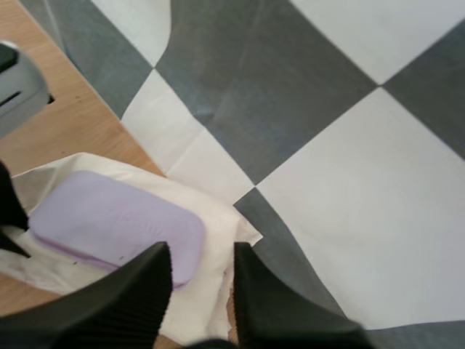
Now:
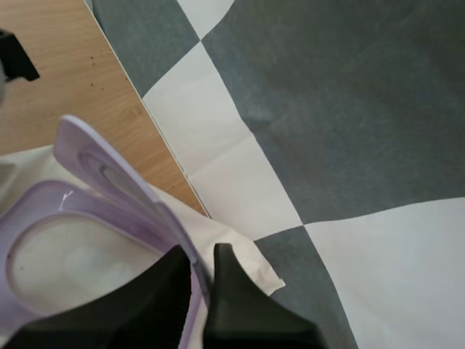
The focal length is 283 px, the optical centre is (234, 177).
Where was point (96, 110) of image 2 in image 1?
[87, 134]
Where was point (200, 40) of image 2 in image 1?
[153, 68]
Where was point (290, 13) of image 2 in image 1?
[202, 37]
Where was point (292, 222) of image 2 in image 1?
[248, 187]
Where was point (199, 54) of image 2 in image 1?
[155, 78]
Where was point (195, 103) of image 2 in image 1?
[160, 114]
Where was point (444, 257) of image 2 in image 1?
[332, 173]
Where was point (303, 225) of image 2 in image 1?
[255, 187]
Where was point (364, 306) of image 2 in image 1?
[307, 234]
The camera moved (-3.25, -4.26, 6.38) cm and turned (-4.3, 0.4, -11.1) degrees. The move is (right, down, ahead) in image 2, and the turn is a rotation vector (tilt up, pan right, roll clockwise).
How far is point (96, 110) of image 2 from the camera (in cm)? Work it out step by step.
Same point in image 1: (87, 134)
Lens distortion: small
Without the rotation = (87, 134) rotated by (4.3, -0.4, 11.1) degrees = (95, 83)
Shift in y = 83 - 110 = -27 px
Pixels from centre = 83 - 177 = -94 px
Depth = (focal length * move down - pixels from centre * move ahead) / shift = (283 * (-4.26) - (-94) * 6.38) / (-27) = (-1205.58 - (-599.72)) / (-27) = -605.86 / (-27) = 22.4 cm
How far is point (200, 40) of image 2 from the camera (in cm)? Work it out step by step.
Same point in image 1: (153, 68)
Lens distortion: small
Without the rotation = (153, 68) rotated by (4.3, -0.4, 11.1) degrees = (173, 28)
Shift in x = 173 - 200 = -27 px
Pixels from centre = 173 - 234 = -61 px
Depth = (focal length * move right - pixels from centre * move ahead) / shift = (283 * (-3.25) - (-61) * 6.38) / (-27) = (-919.75 - (-389.18)) / (-27) = -530.57 / (-27) = 19.7 cm
